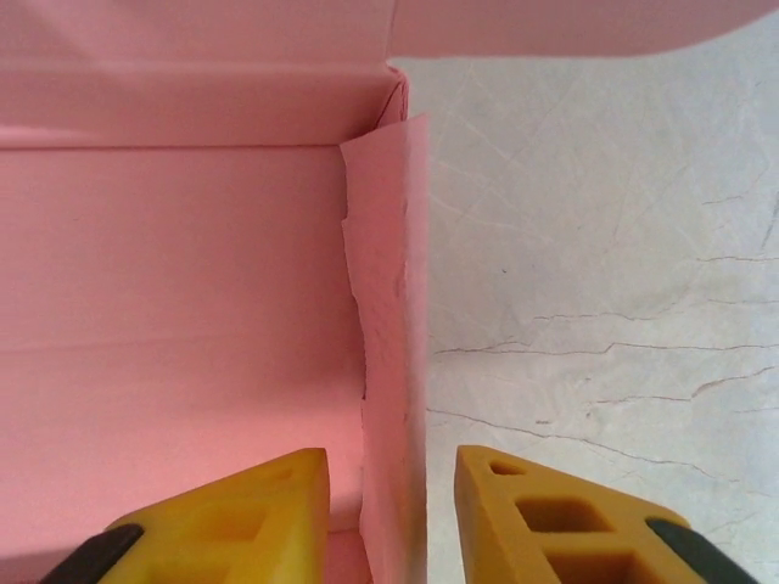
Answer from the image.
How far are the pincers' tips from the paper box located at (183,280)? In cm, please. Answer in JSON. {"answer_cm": 6.2}
